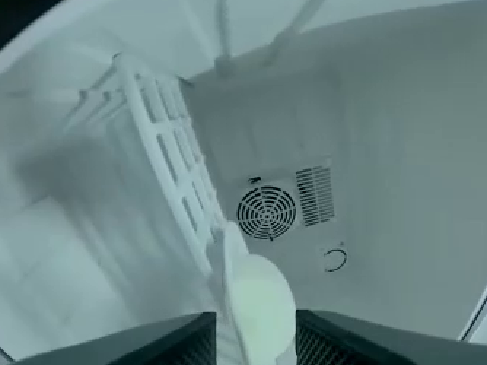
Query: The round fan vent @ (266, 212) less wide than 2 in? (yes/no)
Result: No
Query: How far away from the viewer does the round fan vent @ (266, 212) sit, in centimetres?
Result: Approximately 28.6 cm
